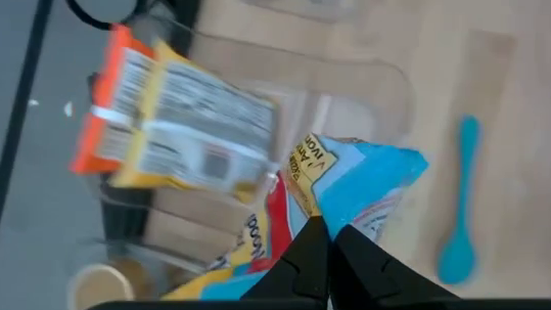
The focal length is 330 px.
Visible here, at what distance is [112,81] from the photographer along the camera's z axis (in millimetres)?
270

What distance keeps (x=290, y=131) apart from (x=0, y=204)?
5.104ft

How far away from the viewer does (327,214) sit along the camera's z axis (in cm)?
9.9

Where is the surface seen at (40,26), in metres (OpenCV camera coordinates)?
(-0.944, -0.517, 1.389)

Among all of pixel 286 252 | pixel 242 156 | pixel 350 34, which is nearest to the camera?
pixel 286 252

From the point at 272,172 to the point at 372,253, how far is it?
0.971 feet

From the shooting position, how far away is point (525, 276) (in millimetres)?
314

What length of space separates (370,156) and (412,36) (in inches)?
11.45

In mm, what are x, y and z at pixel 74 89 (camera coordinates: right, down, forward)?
(-793, -257, 1347)

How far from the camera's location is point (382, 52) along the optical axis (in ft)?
1.157

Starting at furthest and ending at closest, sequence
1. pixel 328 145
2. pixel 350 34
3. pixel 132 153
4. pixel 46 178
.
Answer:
pixel 46 178 > pixel 350 34 > pixel 132 153 > pixel 328 145

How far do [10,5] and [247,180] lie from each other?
163.4cm

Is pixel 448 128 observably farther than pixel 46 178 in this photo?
No

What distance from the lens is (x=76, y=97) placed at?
1.344m

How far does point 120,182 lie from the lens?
0.284 m

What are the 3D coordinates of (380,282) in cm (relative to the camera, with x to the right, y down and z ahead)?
(2.0, 2.4, 6.1)

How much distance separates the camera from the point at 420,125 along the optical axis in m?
0.341

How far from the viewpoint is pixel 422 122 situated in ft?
1.119

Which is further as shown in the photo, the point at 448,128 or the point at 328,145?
the point at 448,128

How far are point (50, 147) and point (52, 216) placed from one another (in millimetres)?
274

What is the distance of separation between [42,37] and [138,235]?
4.513 ft

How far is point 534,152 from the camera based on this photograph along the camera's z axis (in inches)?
12.54

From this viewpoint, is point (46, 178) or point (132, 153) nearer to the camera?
point (132, 153)
